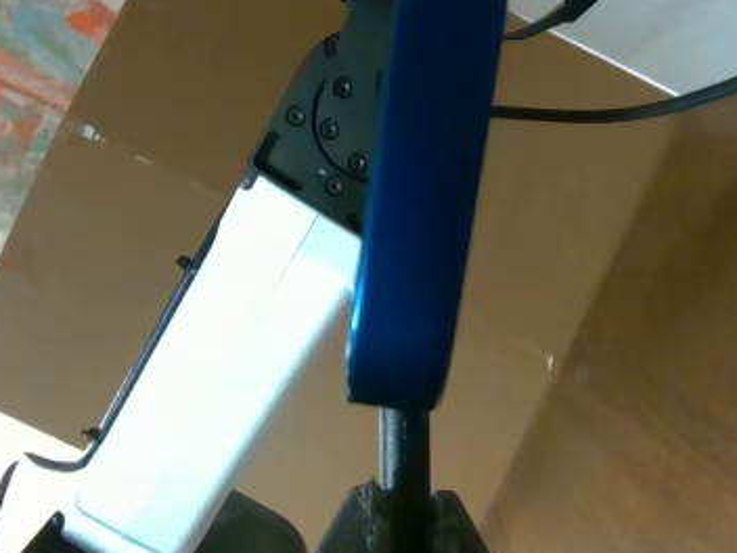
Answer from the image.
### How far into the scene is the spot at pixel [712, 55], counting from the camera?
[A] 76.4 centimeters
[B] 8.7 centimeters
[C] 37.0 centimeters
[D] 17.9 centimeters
[A] 76.4 centimeters

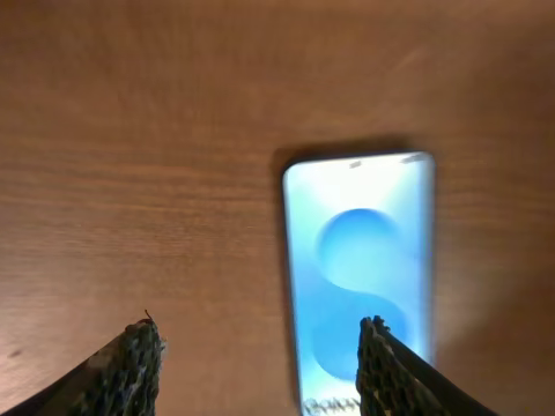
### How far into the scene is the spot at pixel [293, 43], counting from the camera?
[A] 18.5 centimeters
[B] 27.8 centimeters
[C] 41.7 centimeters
[A] 18.5 centimeters

